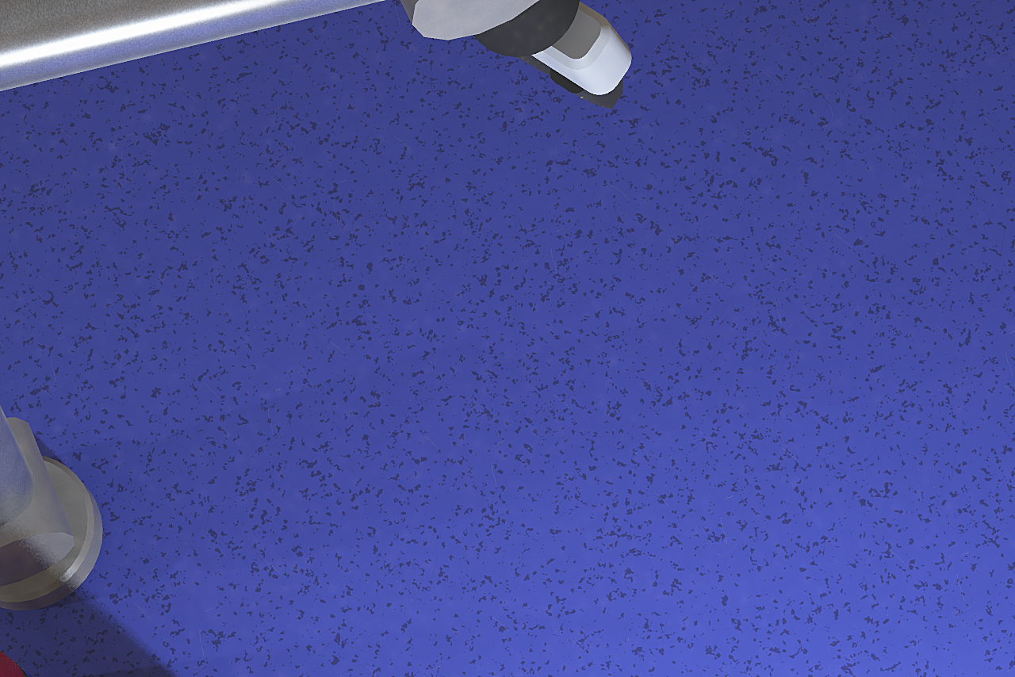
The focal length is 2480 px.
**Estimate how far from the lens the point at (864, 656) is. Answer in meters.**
1.77 m.

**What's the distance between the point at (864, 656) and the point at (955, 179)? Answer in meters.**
0.38 m.

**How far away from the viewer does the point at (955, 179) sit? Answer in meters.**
1.88 m.

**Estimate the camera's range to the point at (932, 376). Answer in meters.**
1.83 m.

